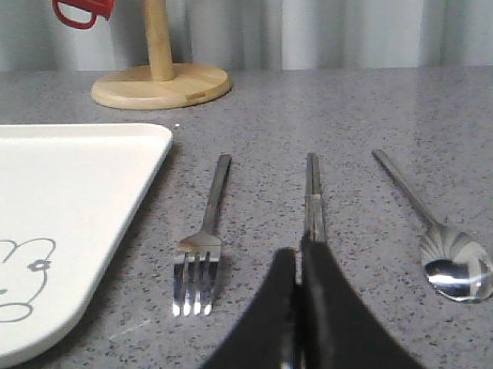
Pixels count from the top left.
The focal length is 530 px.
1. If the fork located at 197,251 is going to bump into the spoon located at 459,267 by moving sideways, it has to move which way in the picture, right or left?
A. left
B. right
B. right
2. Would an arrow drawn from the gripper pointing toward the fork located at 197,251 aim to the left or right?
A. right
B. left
B. left
